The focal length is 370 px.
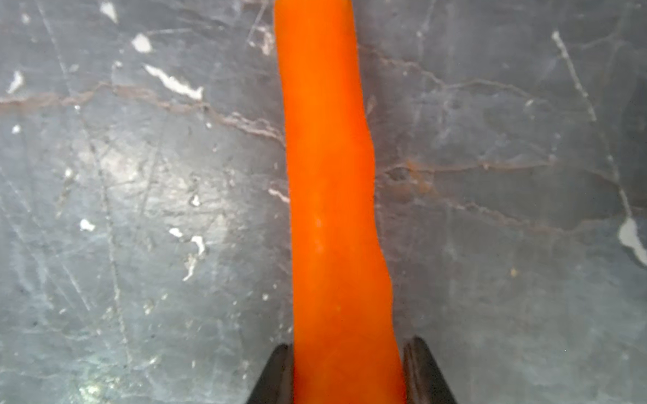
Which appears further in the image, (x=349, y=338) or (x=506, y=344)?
(x=506, y=344)

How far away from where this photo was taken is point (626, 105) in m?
0.084

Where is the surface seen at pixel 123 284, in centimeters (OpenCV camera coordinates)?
(-5.1, 1.9, 10.3)

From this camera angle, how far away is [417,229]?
0.096 meters

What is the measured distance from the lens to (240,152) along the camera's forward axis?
0.296 ft

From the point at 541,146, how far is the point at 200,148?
0.085 metres

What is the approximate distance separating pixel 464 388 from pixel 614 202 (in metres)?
0.065

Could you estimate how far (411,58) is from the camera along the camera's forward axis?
82mm

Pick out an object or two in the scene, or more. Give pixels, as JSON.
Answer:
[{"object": "orange-handled sickle", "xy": [328, 167]}]

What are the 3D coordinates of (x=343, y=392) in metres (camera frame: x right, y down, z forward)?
(0.004, 0.036, 0.081)

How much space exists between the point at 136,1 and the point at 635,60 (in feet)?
0.383

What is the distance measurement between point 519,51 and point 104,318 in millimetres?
123

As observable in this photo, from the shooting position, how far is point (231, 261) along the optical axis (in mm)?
100

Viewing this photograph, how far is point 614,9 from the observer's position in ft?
0.251

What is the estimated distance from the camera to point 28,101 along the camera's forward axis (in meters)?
0.087

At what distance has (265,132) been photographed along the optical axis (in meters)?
0.088

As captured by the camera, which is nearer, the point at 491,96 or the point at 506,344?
the point at 491,96
